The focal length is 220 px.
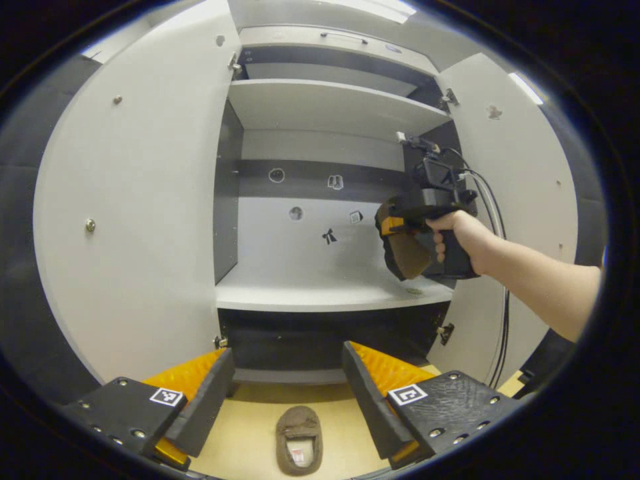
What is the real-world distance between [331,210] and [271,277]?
25.8cm

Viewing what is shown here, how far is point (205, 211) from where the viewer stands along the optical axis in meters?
0.281

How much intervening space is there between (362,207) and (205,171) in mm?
428

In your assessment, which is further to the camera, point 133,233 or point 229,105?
point 229,105

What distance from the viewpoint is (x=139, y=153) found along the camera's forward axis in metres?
0.116

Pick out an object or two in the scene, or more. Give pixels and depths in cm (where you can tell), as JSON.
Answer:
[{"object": "shoe cabinet", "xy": [321, 106], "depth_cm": 41.2}, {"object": "wooden floor", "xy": [248, 441]}, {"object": "brown slipper", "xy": [299, 441]}]

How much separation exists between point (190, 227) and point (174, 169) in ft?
0.297

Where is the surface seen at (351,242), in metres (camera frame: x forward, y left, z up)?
(0.589, -0.087, -0.007)

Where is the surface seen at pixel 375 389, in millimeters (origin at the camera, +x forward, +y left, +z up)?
(82, -33, -86)

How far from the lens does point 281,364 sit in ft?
1.414

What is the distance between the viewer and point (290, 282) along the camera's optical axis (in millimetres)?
439

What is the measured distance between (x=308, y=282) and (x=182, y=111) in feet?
1.358

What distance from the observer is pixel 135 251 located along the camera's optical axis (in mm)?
129

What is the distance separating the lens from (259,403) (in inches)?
15.83

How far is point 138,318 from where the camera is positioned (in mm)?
124

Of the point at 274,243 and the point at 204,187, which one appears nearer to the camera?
the point at 204,187

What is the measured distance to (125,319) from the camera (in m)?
0.105

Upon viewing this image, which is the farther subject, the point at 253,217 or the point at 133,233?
the point at 253,217
